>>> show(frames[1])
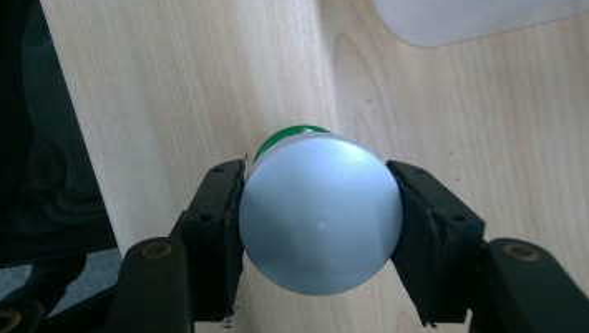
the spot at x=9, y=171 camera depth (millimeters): 254
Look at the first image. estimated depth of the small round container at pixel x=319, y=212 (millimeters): 87
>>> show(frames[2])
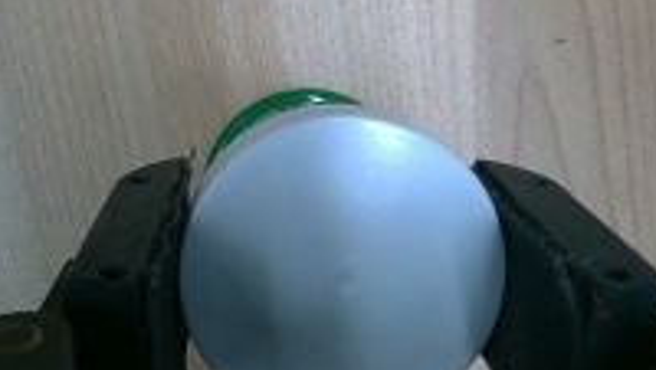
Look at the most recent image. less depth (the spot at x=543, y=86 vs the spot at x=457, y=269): spot at x=457, y=269
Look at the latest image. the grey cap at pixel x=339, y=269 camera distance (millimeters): 85
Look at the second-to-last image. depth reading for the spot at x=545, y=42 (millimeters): 181
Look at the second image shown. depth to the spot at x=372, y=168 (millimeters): 84
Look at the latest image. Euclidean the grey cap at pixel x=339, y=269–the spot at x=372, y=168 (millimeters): 13
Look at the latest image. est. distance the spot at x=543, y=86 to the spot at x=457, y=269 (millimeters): 65
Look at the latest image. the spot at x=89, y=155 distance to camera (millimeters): 132
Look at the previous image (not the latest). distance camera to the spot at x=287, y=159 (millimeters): 85
